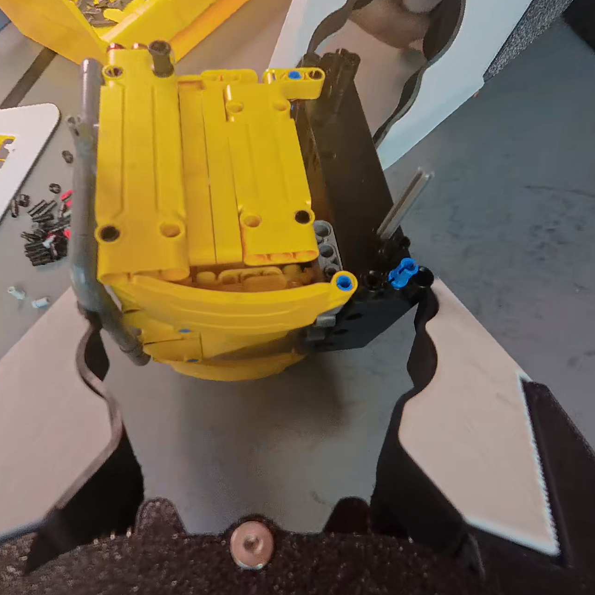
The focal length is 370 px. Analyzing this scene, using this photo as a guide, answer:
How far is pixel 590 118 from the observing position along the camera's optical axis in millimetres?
211

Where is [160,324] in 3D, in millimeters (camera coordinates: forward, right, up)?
(114, -44, -9)

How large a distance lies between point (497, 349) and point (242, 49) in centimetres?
31.9

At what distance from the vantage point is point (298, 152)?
126mm

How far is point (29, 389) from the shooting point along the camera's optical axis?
0.247 feet

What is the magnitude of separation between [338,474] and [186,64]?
337 millimetres

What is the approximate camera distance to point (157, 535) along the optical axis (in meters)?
0.053

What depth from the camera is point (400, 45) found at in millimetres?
232

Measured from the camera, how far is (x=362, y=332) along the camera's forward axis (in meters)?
0.140

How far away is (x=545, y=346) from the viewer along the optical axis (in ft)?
0.533

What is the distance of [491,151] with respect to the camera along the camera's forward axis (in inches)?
8.42

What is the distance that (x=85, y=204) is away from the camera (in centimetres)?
10.0

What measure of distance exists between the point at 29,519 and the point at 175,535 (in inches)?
0.92

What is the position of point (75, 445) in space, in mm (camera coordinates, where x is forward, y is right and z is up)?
(65, -42, -28)

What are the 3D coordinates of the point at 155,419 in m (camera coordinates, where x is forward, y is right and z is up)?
(0.179, -0.072, -0.061)

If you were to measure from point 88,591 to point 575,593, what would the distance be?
65mm
